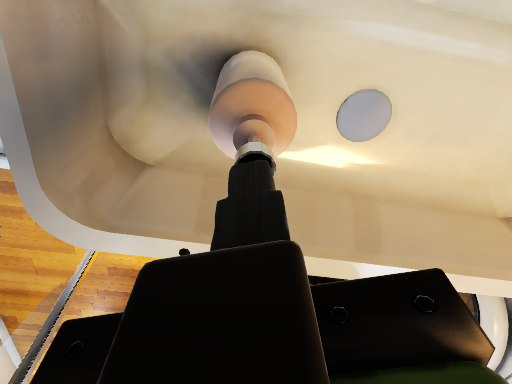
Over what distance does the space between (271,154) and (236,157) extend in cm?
2.0

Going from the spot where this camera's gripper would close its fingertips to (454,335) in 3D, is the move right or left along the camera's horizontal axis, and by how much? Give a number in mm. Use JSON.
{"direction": "right", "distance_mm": 39}

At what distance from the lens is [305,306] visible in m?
0.044

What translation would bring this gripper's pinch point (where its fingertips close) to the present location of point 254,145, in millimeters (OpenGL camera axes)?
(0, 22, -9)

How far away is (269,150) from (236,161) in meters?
0.020

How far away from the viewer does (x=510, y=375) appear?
0.841m

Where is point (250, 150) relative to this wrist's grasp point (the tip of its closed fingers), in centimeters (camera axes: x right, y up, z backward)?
(-0.2, 1.8, -0.4)

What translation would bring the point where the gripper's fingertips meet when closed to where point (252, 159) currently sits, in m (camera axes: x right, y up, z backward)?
(-0.001, 0.014, -0.006)

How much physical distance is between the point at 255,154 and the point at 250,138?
0.036m

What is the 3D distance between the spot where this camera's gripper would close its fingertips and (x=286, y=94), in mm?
84

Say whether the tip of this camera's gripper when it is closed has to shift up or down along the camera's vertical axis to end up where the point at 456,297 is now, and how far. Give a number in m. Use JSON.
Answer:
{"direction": "down", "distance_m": 0.026}

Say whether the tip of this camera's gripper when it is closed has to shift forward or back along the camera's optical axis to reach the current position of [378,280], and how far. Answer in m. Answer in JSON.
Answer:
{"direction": "back", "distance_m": 0.088}

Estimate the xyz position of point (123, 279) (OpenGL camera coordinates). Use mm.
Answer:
(-725, -479, -1657)

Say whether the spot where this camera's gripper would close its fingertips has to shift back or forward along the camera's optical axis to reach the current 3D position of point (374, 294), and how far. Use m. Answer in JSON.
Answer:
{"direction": "back", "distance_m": 0.091}

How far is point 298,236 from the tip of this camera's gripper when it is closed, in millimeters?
159

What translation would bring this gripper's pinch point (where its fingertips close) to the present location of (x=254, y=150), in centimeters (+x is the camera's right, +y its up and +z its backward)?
(0.0, 1.8, -0.4)

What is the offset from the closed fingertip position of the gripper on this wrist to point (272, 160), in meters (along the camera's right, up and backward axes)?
(0.010, 0.013, -0.007)

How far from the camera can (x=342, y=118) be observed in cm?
32.6

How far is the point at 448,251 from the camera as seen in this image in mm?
330

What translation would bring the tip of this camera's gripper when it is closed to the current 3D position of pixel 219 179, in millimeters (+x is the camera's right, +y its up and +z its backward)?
(-40, 10, -181)
